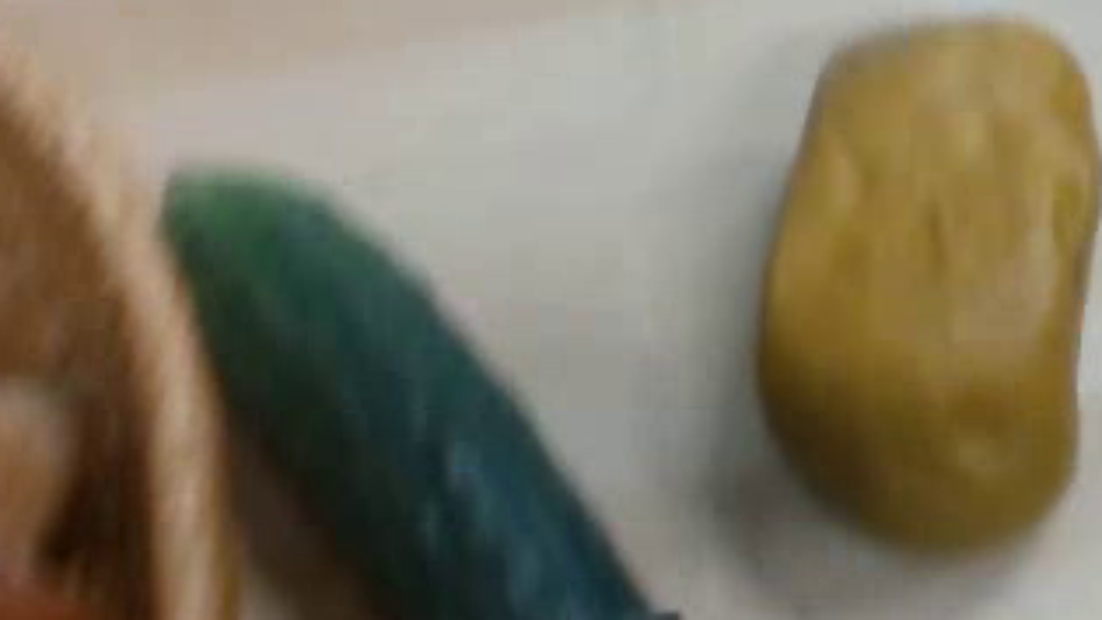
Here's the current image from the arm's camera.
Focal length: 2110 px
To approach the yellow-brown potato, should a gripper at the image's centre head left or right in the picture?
right
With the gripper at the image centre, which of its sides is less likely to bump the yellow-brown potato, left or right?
left
